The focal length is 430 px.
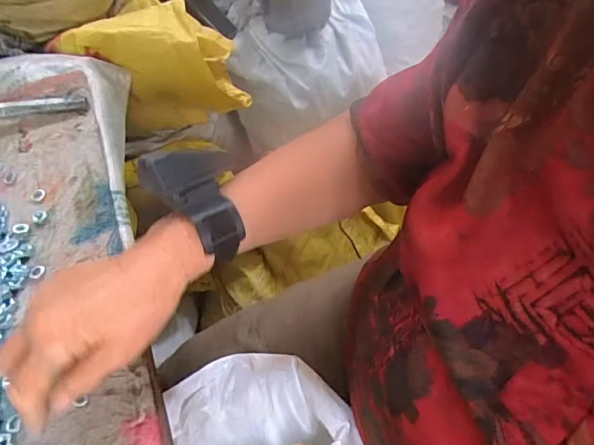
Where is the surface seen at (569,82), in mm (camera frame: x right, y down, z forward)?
(132, -68, 201)

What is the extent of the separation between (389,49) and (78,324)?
41.32 inches

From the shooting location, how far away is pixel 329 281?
0.540 meters

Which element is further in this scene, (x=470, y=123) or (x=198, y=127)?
(x=198, y=127)

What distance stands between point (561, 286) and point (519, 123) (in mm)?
84

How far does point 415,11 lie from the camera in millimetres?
1055

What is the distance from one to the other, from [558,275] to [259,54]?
2.362 ft

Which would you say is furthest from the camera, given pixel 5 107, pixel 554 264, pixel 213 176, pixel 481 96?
pixel 5 107

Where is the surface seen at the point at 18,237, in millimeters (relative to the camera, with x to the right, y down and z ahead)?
(-266, 13, 429)

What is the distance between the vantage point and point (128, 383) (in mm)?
348

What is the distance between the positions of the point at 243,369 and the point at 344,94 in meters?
0.550

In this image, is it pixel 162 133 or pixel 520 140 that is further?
pixel 162 133

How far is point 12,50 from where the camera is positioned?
0.577 metres

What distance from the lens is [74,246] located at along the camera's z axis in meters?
0.414

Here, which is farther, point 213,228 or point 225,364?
point 225,364

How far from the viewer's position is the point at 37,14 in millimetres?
594

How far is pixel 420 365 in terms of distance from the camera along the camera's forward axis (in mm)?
309

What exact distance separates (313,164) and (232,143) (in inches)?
20.83

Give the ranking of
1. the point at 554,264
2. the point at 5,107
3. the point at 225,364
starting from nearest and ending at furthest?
the point at 554,264 < the point at 225,364 < the point at 5,107

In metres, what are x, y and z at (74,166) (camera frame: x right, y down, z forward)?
(-0.231, -0.059, 0.462)

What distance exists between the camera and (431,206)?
0.254m

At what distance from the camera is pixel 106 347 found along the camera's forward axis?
0.287 meters

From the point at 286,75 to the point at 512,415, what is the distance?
0.684 m
